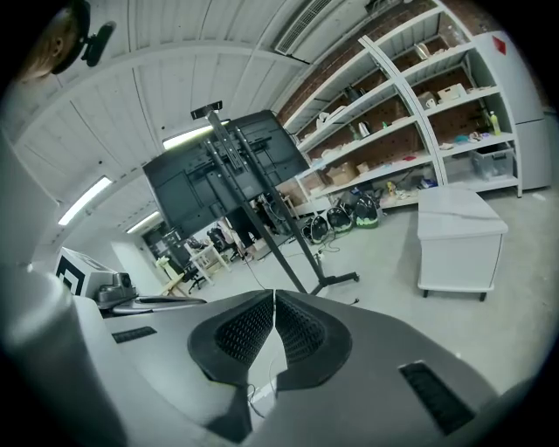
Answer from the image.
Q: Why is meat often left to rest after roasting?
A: So it keeps more of its juices
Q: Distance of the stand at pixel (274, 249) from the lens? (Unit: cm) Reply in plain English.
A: Its depth is about 87.4 cm.
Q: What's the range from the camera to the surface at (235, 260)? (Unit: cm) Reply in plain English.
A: Looks like 338.6 cm.
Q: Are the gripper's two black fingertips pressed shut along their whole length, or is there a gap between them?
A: There is a gap towards the bottom
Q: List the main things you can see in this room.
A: There is a large screen on a wheeled stand, white shelves holding assorted items, a white cabinet on wheels, bags on the floor, ceiling lights and a gripper in the foreground.
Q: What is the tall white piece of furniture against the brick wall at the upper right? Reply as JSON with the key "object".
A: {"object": "shelving unit"}
